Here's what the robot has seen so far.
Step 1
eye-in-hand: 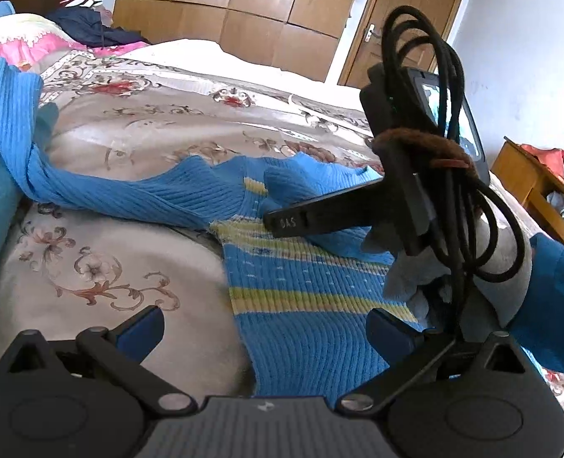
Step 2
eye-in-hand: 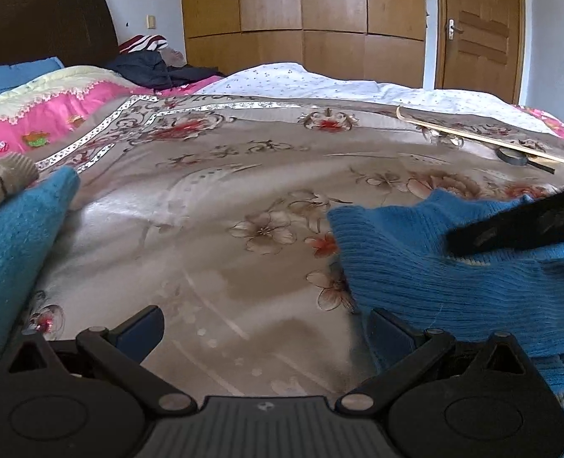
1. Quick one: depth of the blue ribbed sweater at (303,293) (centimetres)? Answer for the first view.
24.6
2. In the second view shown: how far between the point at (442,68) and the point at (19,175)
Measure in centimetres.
288.7
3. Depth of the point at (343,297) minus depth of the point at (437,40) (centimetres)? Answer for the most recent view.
-185.4
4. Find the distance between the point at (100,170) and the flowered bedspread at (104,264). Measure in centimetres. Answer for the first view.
14.3
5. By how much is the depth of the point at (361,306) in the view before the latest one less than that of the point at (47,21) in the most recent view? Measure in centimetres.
39.1
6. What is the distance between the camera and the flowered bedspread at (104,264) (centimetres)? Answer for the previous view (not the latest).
20.7
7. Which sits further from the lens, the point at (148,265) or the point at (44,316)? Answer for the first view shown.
point at (148,265)
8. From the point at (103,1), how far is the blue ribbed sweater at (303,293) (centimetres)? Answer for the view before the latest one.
234.5
